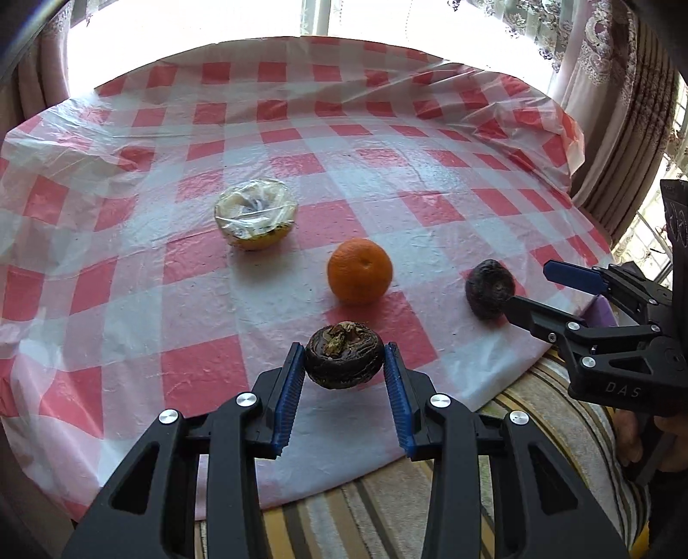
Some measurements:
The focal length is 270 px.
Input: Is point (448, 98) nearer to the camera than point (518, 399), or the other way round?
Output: point (518, 399)
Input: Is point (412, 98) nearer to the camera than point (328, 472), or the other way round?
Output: point (328, 472)
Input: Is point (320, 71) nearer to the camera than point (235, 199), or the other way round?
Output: point (235, 199)
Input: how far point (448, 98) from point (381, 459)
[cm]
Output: 64.6
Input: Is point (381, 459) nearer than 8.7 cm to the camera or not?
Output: no
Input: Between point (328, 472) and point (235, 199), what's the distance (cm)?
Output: 19.0
